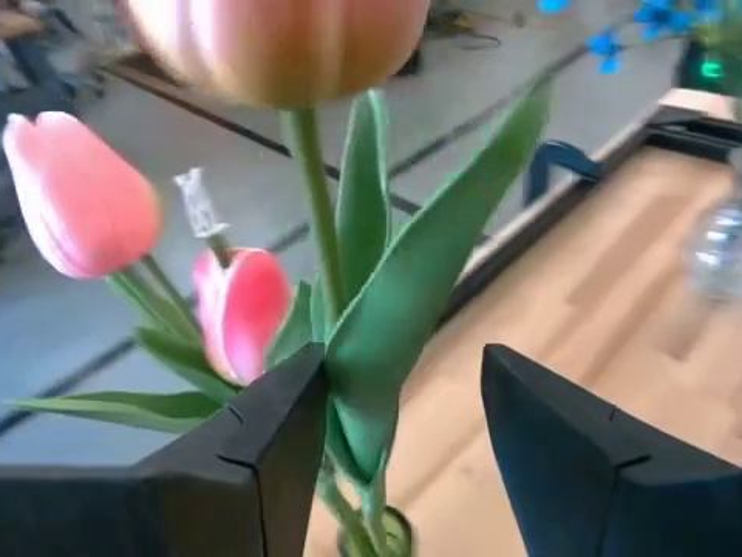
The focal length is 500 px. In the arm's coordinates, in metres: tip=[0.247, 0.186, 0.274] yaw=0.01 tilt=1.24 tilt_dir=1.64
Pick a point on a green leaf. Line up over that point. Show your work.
Green leaf: pixel (384, 330)
Spot straight below the gripper: (411, 370)
Gap right in the image ≈ -0.004 m
Gap up in the image ≈ -0.004 m
Image right, in the arm's axes = (cos(yaw), sin(yaw)) = (cos(0.01), sin(0.01)) = (1.000, 0.010)
Image up, in the arm's axes = (-sin(yaw), cos(yaw)) = (-0.010, 1.000)
Move = gap right * image right + gap up * image up = -0.004 * (1.000, 0.010) + (-0.004) * (-0.010, 1.000) = (-0.004, -0.004) m
Goal = tip + move = (0.247, 0.186) + (-0.004, -0.004) = (0.243, 0.182) m
Length of the move = sqrt((-0.004)^2 + (-0.004)^2) = 0.006 m
Lined up to begin with (within 0.02 m)? 0.006 < 0.02, so yes
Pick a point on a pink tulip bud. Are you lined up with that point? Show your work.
Pink tulip bud: pixel (277, 53)
Spot straight below the gripper: (411, 370)
Gap right in the image ≈ -0.011 m
Gap up in the image ≈ 0.004 m
Image right, in the arm's axes = (cos(yaw), sin(yaw)) = (cos(0.01), sin(0.01)) = (1.000, 0.010)
Image up, in the arm's axes = (-sin(yaw), cos(yaw)) = (-0.010, 1.000)
Move = gap right * image right + gap up * image up = -0.011 * (1.000, 0.010) + 0.004 * (-0.010, 1.000) = (-0.011, 0.004) m
Goal = tip + move = (0.247, 0.186) + (-0.011, 0.004) = (0.236, 0.190) m
Length of the move = sqrt((-0.011)^2 + 0.004^2) = 0.012 m
Lined up (within 0.02 m)? 0.012 < 0.02, so yes
